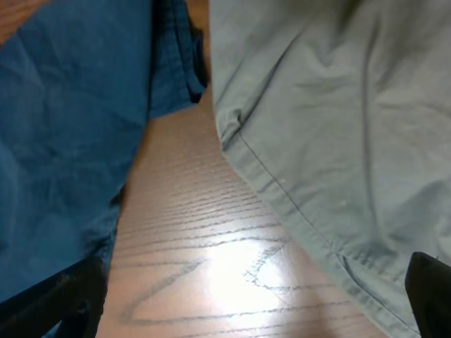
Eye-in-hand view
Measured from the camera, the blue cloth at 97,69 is twenty-six centimetres away.
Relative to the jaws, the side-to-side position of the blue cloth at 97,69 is fourteen centimetres left.
